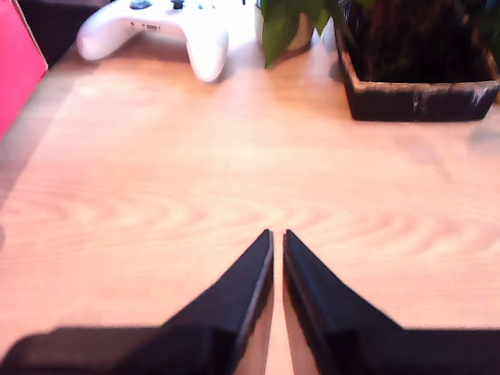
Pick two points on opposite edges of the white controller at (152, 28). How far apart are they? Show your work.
Physical size ≈ 14.3 cm
Edges: (90, 17), (227, 42)
Apparent size = √((227 - 90)² + (42 - 17)²) = 139 px
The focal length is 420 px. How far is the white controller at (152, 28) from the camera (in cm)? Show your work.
Depth = focal length · physical size / apparent size = 420 · 14.3 / 139 = 43.2 cm
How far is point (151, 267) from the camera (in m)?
0.276
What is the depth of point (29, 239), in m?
0.291
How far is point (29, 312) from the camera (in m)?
0.255
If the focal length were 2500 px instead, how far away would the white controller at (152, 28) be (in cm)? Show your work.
Depth = focal length · physical size / apparent size = 2500 · 14.3 / 139 = 257.2 cm
